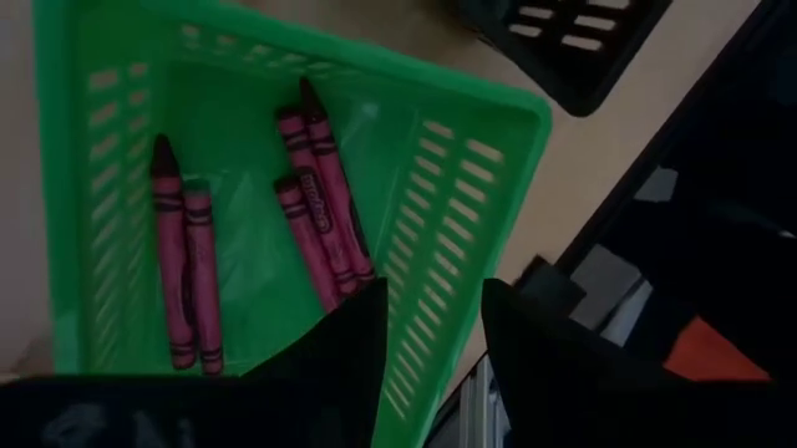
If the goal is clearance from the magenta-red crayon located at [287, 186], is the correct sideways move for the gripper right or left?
right
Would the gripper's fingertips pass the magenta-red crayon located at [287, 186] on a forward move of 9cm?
yes
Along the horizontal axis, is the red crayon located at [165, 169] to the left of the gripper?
yes
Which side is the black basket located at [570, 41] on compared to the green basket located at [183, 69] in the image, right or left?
right
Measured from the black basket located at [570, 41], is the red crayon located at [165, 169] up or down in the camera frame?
down
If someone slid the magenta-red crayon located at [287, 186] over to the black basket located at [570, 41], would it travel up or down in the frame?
up
